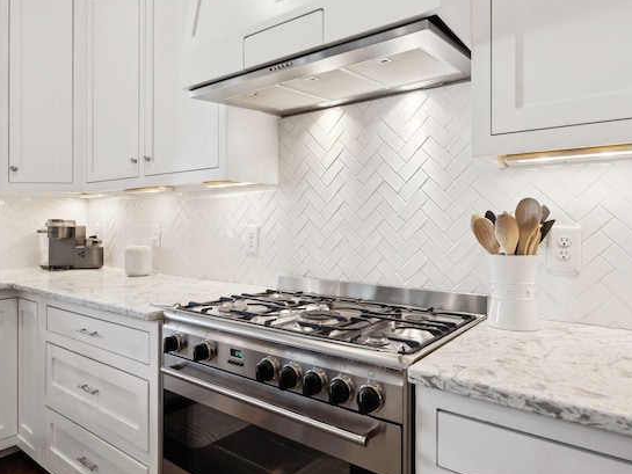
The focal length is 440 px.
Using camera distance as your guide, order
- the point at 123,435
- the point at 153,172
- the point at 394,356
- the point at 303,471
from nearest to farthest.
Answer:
the point at 394,356 < the point at 303,471 < the point at 123,435 < the point at 153,172

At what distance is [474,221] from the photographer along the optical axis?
123 cm

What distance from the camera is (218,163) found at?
1786mm

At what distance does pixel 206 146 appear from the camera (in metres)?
1.83

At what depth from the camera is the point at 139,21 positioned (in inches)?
84.2

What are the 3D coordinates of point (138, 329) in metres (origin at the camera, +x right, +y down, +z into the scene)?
(-0.63, 0.33, 1.59)

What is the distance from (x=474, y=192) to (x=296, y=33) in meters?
0.75

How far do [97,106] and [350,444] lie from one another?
2205 millimetres

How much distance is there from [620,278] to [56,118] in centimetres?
280

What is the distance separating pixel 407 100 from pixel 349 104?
0.86 feet

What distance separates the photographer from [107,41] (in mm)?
2341

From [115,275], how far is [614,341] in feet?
7.64

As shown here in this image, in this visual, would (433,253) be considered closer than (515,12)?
No

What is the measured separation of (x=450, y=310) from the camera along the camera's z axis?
1.48 metres

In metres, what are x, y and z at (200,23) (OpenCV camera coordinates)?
(-0.42, -0.77, 1.61)

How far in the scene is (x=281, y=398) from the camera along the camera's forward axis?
3.83ft

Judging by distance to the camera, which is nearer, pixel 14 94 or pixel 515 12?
pixel 515 12

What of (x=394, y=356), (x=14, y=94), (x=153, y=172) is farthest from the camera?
(x=14, y=94)

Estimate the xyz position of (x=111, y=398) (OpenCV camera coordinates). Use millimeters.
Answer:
(-773, 612, 1706)

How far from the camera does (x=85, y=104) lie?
8.18 ft

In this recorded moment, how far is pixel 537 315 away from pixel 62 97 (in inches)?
105

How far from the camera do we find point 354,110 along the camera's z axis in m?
1.73

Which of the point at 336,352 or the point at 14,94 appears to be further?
the point at 14,94
